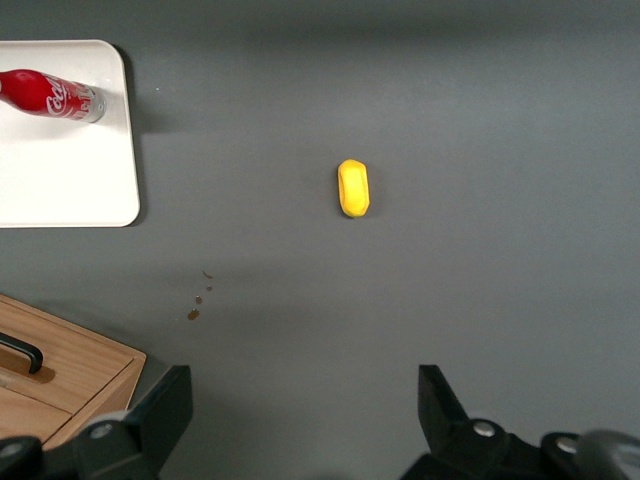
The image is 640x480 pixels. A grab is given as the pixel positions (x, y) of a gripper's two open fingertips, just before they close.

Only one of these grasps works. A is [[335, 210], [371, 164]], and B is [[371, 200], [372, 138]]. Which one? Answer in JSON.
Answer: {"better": "A", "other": "finger_hits_object"}

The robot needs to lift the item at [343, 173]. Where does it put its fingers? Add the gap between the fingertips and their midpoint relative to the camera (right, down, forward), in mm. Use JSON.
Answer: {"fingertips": [[332, 189], [373, 186]], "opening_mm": 59, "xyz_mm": [42, -77, 566]}

